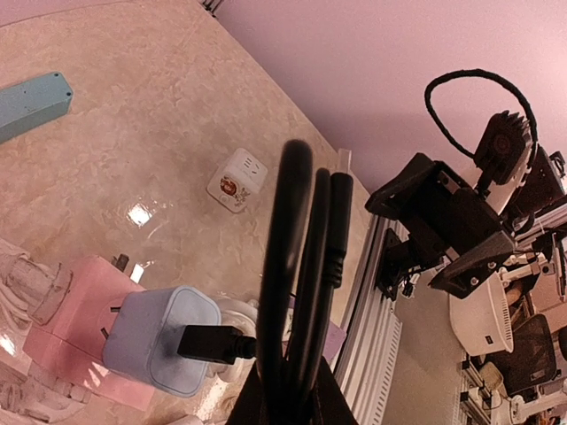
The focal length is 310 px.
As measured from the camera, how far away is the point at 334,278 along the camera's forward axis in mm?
76

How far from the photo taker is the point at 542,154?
0.742 feet

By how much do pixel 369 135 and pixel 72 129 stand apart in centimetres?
65.8

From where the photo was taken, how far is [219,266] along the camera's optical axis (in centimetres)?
38.1

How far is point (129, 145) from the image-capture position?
1.179 feet

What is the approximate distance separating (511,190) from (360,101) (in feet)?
1.86

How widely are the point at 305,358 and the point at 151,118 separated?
1.371 ft

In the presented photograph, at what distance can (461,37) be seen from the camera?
54.2 cm

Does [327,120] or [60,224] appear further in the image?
[327,120]

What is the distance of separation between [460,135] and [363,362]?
554 millimetres

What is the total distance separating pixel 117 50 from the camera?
40.2 cm

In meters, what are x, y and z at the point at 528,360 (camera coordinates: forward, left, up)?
(1.335, -1.473, -0.892)

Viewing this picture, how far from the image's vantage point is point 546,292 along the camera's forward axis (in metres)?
3.01

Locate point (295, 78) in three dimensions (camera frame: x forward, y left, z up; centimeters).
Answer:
(75.5, -2.8, 34.6)

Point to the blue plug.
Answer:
(164, 350)

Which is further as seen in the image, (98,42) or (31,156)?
(98,42)

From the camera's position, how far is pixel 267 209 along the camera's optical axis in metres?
0.49

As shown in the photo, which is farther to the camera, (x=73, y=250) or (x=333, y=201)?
(x=73, y=250)

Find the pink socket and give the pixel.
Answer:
(71, 323)
